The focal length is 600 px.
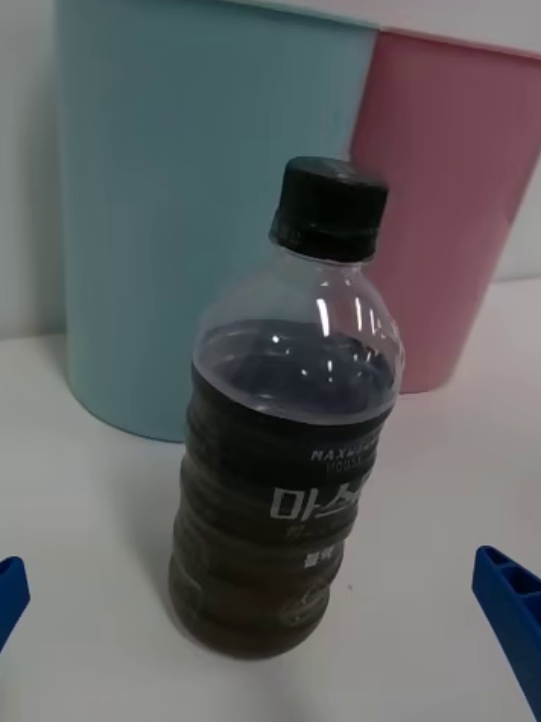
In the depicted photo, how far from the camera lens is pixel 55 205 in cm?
39.9

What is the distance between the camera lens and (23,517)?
279 mm

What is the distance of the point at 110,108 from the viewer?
26.5cm

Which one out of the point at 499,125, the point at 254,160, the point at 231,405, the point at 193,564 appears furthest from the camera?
the point at 499,125

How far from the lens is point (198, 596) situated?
8.62 inches

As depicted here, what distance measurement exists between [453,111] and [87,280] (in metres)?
0.22

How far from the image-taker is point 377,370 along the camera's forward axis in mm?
181

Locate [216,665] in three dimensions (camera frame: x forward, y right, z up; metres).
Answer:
(0.224, -0.021, -0.118)

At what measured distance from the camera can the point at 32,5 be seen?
1.121 feet

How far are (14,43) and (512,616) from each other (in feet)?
1.24

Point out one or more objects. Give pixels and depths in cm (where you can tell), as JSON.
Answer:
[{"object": "small clear PET bottle", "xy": [284, 444]}, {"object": "light blue bin", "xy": [190, 201], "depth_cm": 27.7}, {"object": "pink bin", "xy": [462, 201], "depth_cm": 36.5}]

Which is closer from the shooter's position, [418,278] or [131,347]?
[131,347]

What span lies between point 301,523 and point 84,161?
0.658ft

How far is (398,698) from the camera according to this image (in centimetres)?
22.0

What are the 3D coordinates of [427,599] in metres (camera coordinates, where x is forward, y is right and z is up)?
(0.268, 0.072, -0.110)

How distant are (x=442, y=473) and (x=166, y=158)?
0.24 metres

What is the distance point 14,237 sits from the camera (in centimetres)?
39.5

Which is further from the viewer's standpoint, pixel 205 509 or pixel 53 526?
pixel 53 526
